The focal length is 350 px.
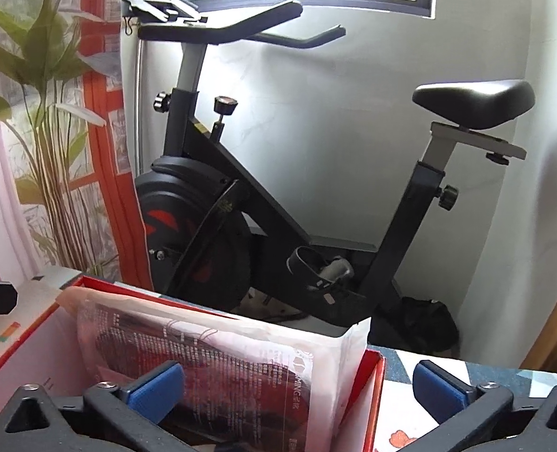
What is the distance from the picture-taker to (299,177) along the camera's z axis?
1071 mm

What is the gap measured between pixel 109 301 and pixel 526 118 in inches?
36.39

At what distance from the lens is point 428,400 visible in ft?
0.36

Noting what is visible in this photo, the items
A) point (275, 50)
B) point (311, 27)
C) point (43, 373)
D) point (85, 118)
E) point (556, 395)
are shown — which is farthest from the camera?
point (275, 50)

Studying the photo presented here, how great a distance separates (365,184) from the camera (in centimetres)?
100.1

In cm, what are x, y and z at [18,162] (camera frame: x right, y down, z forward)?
(-44.5, -12.9, 47.6)

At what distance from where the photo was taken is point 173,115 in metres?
0.80

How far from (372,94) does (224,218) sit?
51.7 centimetres

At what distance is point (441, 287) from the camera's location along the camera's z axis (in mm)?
1054

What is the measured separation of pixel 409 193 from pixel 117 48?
68.6cm

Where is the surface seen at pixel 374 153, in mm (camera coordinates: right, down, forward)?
(267, -211, 954)

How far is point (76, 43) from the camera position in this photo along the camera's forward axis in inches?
20.39

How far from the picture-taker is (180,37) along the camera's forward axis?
507mm

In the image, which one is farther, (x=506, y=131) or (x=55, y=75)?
(x=506, y=131)

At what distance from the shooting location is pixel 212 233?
2.821 ft

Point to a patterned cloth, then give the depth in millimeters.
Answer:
(415, 422), 306 millimeters

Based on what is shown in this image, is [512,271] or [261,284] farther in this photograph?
[261,284]

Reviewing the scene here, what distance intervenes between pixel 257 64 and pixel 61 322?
896 millimetres
